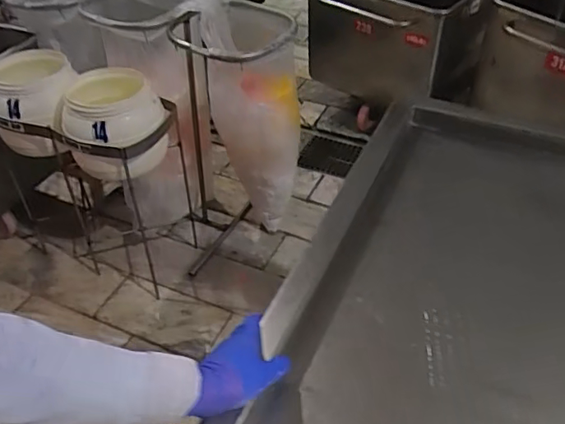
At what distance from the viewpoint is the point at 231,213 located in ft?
6.71

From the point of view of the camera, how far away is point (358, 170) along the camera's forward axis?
868mm

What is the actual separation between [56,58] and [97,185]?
26.59 inches

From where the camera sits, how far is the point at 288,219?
1982 mm

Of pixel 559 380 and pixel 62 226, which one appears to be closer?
pixel 559 380

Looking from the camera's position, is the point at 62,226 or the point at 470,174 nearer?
the point at 470,174

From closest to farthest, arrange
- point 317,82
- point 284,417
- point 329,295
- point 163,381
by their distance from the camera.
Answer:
point 163,381
point 284,417
point 329,295
point 317,82

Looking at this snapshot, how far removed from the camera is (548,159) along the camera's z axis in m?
0.95

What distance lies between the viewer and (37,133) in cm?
150.7

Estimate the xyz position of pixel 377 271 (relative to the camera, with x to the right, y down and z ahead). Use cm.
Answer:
(13.4, 8.3, 75.8)

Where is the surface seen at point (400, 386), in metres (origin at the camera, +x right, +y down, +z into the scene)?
(0.140, 0.208, 0.644)

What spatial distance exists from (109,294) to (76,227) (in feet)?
1.01

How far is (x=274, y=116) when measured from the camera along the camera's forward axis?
5.317 feet

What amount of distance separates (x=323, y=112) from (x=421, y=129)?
1586 mm

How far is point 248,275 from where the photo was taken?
6.022 ft

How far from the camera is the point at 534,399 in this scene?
2.071 feet

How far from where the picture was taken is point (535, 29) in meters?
1.84

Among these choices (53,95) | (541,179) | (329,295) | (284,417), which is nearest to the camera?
(284,417)

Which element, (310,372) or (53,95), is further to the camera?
(53,95)

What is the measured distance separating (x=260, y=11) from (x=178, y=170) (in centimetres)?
59.6

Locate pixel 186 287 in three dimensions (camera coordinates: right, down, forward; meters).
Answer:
(-0.318, 0.250, 1.806)

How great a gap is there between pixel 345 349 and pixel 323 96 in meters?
2.14

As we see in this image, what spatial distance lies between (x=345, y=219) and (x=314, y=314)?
16.0cm
